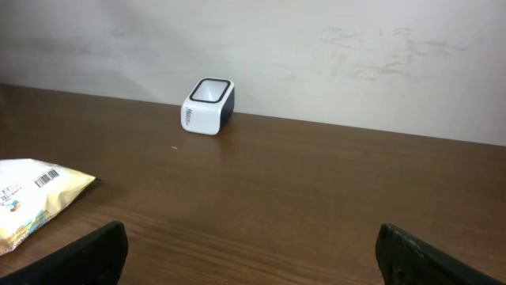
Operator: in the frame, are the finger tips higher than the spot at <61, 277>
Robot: yes
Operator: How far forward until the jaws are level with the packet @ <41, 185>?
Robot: 191 mm
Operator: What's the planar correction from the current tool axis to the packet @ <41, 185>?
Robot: left by 261 mm, down by 110 mm
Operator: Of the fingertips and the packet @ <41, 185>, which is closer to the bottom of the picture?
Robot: the fingertips
